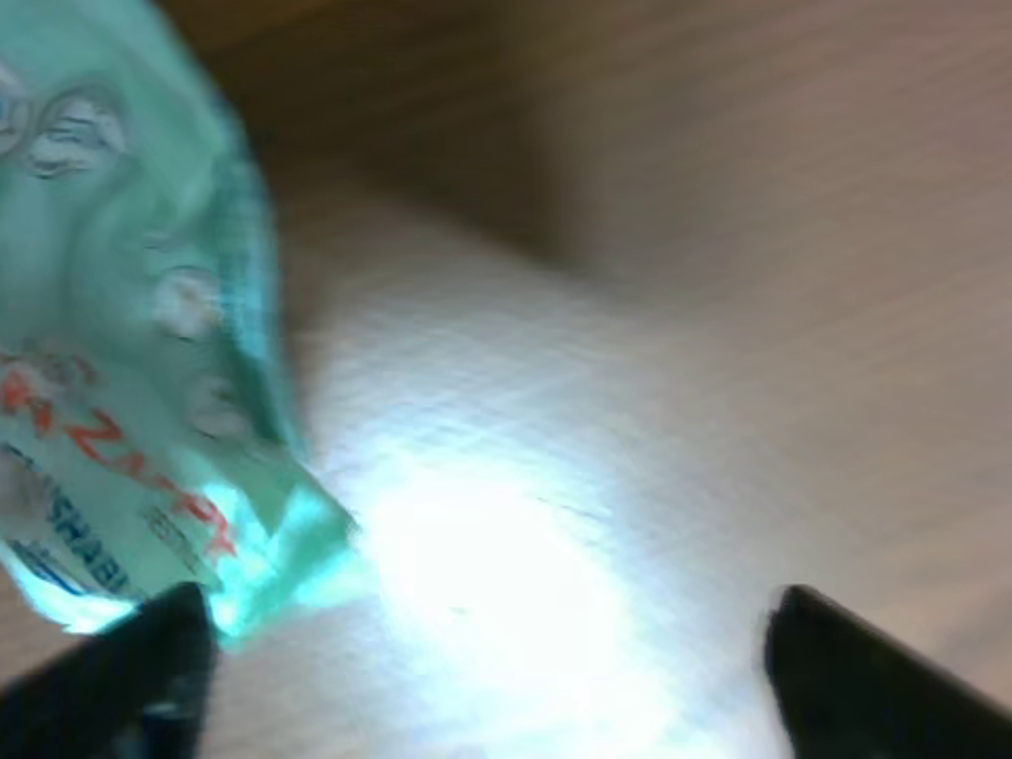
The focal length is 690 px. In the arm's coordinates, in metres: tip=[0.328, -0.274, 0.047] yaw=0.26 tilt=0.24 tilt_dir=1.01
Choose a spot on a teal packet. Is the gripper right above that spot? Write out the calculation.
Teal packet: pixel (62, 220)
Going straight down, the gripper lands at: (436, 468)
Error right in the picture ≈ -0.052 m
Error up in the picture ≈ 0.054 m
Picture right, in the arm's axes = (cos(yaw), sin(yaw)) = (cos(0.26), sin(0.26)) = (0.966, 0.257)
Picture up, in the arm's axes = (-sin(yaw), cos(yaw)) = (-0.257, 0.966)
Move = error right × picture right + error up × picture up = -0.052 × (0.966, 0.257) + 0.054 × (-0.257, 0.966) = (-0.064, 0.039) m
Goal = tip + move = (0.328, -0.274) + (-0.064, 0.039) = (0.264, -0.235) m
Length of the move = √((-0.064)² + 0.039²) = 0.075 m
Lined up (within 0.02 m)? 0.075 ≥ 0.02, so no
